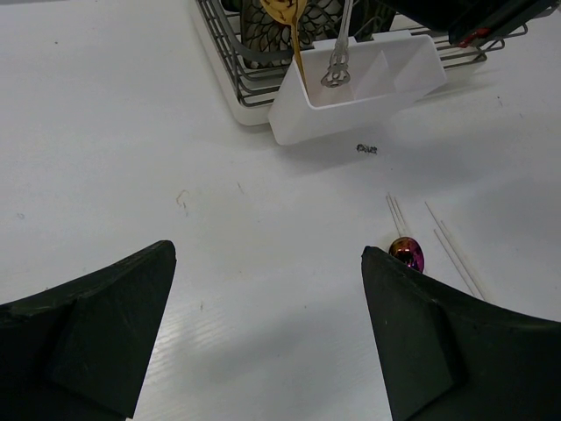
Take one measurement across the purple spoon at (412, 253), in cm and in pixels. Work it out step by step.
True span ≈ 3.9 cm
Edges: (394, 241), (424, 261)
Apparent span = √((424 - 394)² + (261 - 241)²) = 36 px
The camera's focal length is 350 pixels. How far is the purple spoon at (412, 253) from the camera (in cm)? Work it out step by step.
Distance from the camera = focal length × true span / apparent span = 350 × 3.9 / 36 = 37.9 cm
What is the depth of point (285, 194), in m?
0.395
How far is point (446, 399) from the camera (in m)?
0.075
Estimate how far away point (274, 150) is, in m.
0.414
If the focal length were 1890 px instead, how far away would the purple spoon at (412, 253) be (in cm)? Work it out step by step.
Distance from the camera = focal length × true span / apparent span = 1890 × 3.9 / 36 = 204.8 cm
